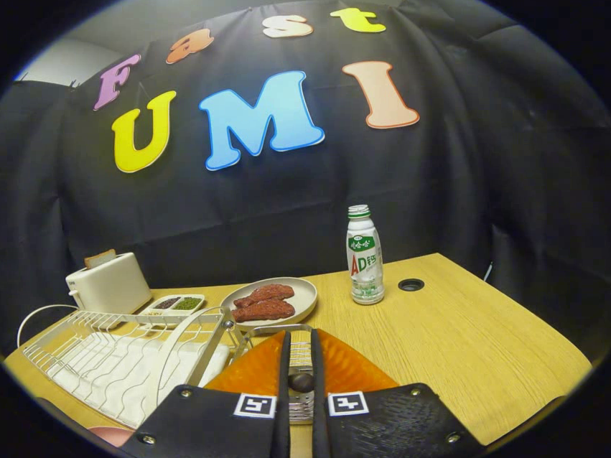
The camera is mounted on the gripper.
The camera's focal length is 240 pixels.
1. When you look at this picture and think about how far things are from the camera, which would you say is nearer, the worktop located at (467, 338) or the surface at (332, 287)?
the worktop located at (467, 338)
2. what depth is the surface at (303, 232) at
around 592 millimeters
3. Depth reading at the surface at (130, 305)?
around 440 millimeters
